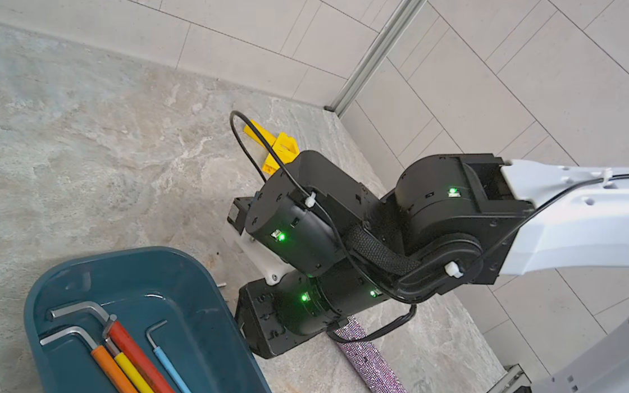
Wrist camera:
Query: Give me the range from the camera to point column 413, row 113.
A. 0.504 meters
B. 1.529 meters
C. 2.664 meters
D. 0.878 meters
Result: D
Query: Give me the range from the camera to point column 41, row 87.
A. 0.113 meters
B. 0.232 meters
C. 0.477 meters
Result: C
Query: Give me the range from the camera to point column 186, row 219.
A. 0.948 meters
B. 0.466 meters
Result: B
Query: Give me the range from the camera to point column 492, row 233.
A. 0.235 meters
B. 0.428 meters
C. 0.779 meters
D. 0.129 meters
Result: A
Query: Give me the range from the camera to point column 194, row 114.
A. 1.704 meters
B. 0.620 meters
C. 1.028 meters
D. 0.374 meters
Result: B
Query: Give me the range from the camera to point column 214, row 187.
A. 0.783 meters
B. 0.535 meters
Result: B
